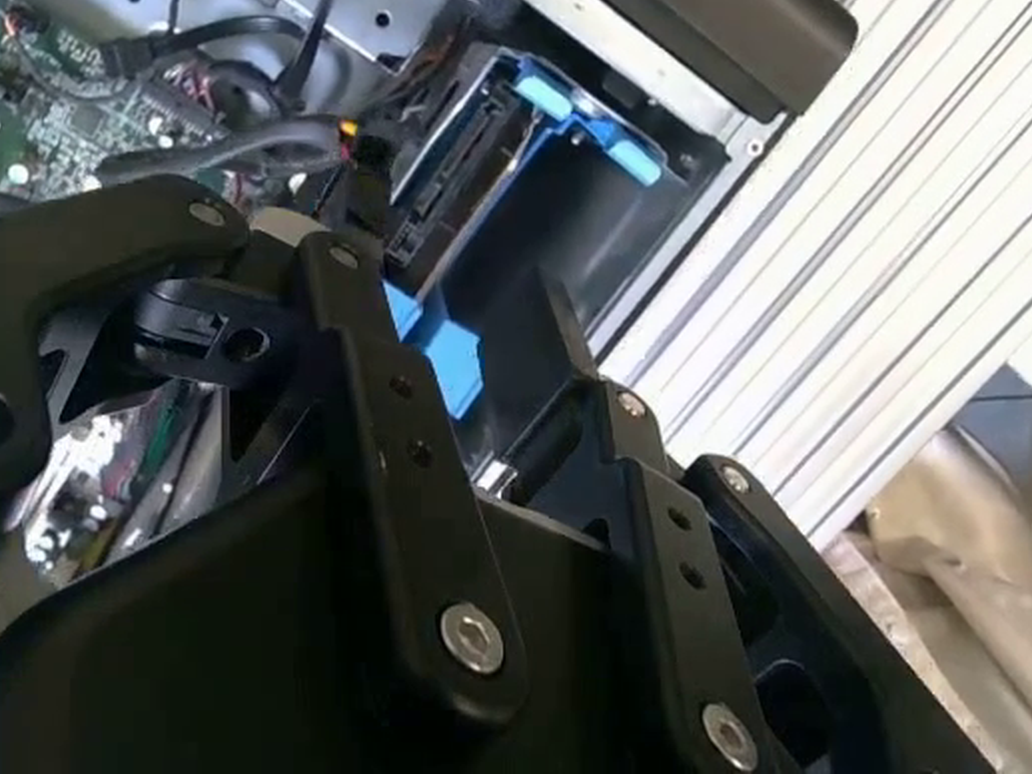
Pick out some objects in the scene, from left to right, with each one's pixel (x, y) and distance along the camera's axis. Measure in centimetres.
- black cable: [130, 58], 30.5 cm
- black cable: [242, 74], 32.8 cm

